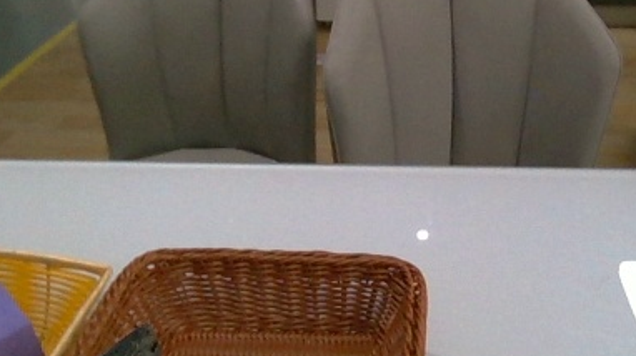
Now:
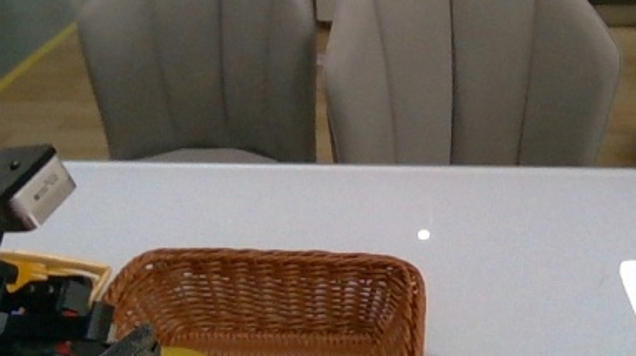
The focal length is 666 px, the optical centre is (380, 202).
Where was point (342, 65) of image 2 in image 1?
[341, 65]
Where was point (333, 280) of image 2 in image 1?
[335, 280]
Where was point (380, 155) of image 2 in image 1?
[380, 155]
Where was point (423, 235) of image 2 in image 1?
[423, 235]
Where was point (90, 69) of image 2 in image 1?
[90, 68]
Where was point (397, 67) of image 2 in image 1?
[397, 67]
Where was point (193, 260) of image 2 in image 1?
[195, 260]
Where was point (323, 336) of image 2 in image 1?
[325, 337]
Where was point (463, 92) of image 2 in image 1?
[463, 92]
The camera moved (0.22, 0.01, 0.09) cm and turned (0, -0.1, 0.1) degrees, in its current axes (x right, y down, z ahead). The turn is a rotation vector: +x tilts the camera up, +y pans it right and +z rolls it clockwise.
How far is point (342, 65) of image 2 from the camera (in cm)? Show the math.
In image 1: (341, 65)
Lens distortion: small
Corrected for the turn = (341, 65) rotated by (0, 0.1, -0.1) degrees = (342, 65)
Shift in x = 342 - 342 = 0 px, too small to triangulate
Depth by eye ≈ 94.2 cm
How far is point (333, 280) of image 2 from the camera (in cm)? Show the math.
In image 1: (335, 280)
Lens distortion: small
Corrected for the turn = (335, 280) rotated by (0, 0.1, -0.1) degrees = (336, 280)
Shift in x = 336 - 333 = 3 px, too small to triangulate
Depth by eye ≈ 53.0 cm
